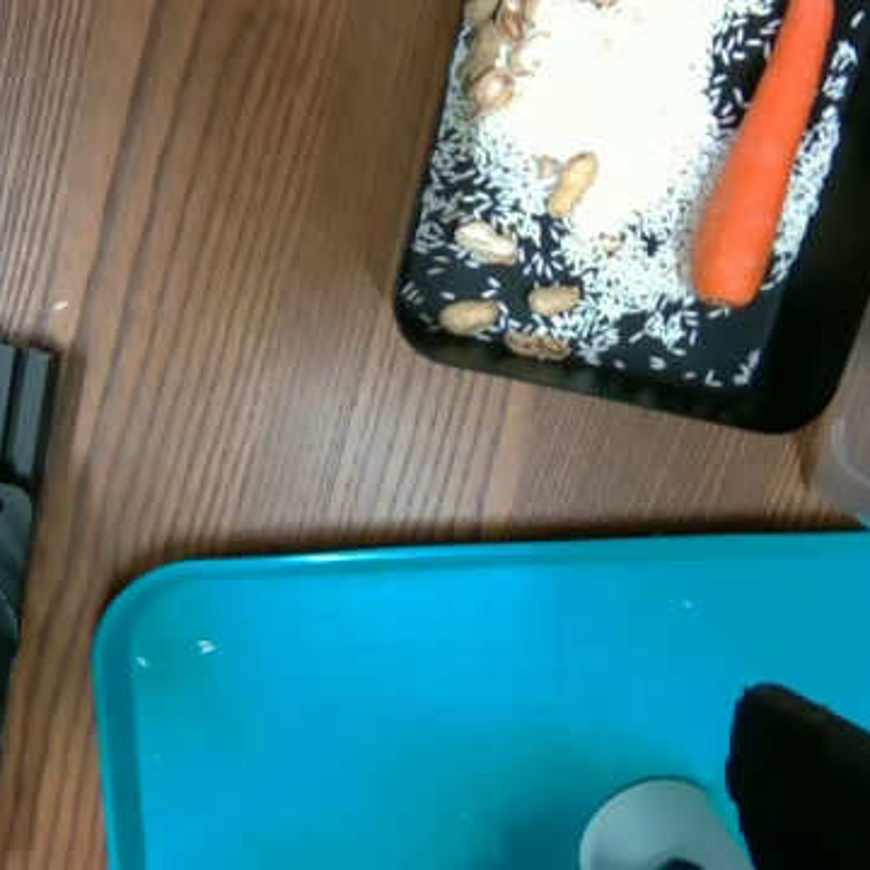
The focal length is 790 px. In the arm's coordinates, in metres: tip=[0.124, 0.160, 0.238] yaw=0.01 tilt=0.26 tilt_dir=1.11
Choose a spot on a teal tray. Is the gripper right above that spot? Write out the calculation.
Teal tray: pixel (387, 709)
Spot straight below the gripper: (290, 386)
Gap right in the image ≈ 0.044 m
Gap up in the image ≈ -0.156 m
Image right, in the arm's axes = (cos(yaw), sin(yaw)) = (cos(0.01), sin(0.01)) = (1.000, 0.010)
Image up, in the arm's axes = (-sin(yaw), cos(yaw)) = (-0.010, 1.000)
Move = gap right * image right + gap up * image up = 0.044 * (1.000, 0.010) + (-0.156) * (-0.010, 1.000) = (0.046, -0.156) m
New position = tip + move = (0.124, 0.160) + (0.046, -0.156) = (0.170, 0.004) m
Length of the move = sqrt(0.046^2 + (-0.156)^2) = 0.163 m
Lined up (within 0.02 m)? 0.163 >= 0.02, so no
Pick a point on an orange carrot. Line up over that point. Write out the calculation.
Orange carrot: pixel (735, 233)
Spot straight below the gripper: (290, 386)
Gap right in the image ≈ 0.177 m
Gap up in the image ≈ 0.065 m
Image right, in the arm's axes = (cos(yaw), sin(yaw)) = (cos(0.01), sin(0.01)) = (1.000, 0.010)
Image up, in the arm's axes = (-sin(yaw), cos(yaw)) = (-0.010, 1.000)
Move = gap right * image right + gap up * image up = 0.177 * (1.000, 0.010) + 0.065 * (-0.010, 1.000) = (0.176, 0.067) m
New position = tip + move = (0.124, 0.160) + (0.176, 0.067) = (0.300, 0.227) m
Length of the move = sqrt(0.176^2 + 0.067^2) = 0.188 m
Lined up before the move (within 0.02 m)? 0.188 >= 0.02, so no
